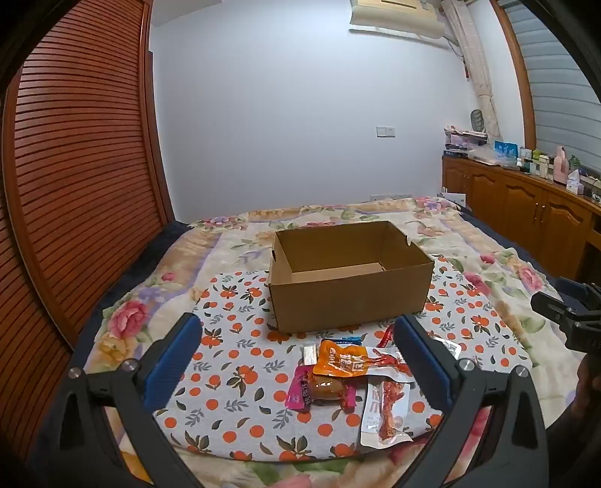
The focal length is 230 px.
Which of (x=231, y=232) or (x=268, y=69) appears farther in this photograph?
(x=268, y=69)

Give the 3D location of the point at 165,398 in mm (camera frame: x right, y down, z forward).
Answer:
(-52, 59, 65)

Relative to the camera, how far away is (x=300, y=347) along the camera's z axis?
0.401m

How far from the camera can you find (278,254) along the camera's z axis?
0.530 metres

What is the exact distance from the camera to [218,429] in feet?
0.819

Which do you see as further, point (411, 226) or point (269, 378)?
point (411, 226)

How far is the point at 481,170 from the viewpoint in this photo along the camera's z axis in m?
1.267

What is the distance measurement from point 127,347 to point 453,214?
4.556ft

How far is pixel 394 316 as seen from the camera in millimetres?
434

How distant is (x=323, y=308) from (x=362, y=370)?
0.135m

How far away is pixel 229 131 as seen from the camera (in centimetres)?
168.7

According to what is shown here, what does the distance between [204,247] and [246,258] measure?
0.192m

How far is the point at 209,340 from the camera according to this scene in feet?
1.400

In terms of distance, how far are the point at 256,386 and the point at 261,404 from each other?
0.119 ft

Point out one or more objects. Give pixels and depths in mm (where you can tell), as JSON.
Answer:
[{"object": "pink-wrapped brown snack", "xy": [323, 389], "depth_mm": 284}, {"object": "slatted wooden wardrobe", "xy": [75, 180]}, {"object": "open brown cardboard box", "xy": [351, 278], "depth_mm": 377}, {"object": "orange-print cloth", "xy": [233, 360], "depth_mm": 378}, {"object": "orange pouch", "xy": [344, 362], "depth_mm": 317}]

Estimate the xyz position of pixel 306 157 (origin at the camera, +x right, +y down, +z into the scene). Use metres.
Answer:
(0.064, -0.769, 1.818)

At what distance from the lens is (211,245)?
2.890 feet

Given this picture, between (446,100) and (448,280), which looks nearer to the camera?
(448,280)
